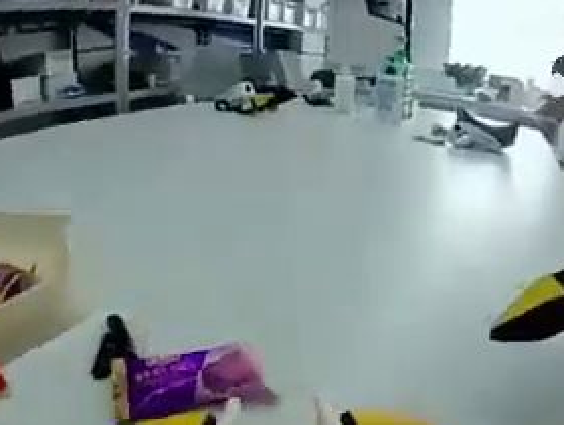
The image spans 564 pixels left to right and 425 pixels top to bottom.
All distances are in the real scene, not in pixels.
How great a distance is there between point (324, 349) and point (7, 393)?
0.613 ft

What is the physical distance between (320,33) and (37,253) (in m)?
4.71

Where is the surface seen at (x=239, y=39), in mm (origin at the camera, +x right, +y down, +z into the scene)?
(-400, -1652, 3836)

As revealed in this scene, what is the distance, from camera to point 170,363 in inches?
7.94

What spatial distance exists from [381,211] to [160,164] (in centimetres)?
33.9

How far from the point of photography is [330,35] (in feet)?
16.91

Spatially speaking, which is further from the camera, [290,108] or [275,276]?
[290,108]

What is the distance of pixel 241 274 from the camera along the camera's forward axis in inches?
12.88

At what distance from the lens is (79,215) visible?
1.390 ft

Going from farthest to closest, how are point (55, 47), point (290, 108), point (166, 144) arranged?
point (55, 47) > point (290, 108) > point (166, 144)

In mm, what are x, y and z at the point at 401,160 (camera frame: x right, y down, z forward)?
(210, -91, 729)

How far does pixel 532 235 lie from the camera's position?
42.8cm

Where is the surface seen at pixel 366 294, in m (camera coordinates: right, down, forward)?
(0.063, 0.060, 0.307)

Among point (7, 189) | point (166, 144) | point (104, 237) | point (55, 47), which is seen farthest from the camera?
point (55, 47)

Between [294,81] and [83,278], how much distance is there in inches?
111.51

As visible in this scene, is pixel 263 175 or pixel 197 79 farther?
pixel 197 79

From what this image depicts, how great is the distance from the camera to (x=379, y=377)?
0.22 metres

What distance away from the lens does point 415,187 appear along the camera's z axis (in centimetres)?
57.8

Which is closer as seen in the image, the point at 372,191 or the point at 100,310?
the point at 100,310

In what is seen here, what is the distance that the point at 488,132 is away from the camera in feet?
2.94

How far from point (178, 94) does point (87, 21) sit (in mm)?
884

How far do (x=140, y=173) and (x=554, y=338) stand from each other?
539 millimetres

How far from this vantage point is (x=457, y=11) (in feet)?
15.18
